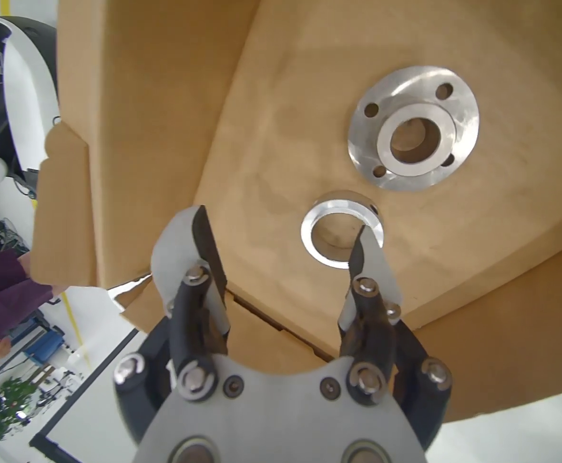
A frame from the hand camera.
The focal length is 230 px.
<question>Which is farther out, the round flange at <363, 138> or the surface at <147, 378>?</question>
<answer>round flange at <363, 138></answer>
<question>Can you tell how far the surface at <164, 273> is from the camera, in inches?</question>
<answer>3.7</answer>
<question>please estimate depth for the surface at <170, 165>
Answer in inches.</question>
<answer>5.4</answer>
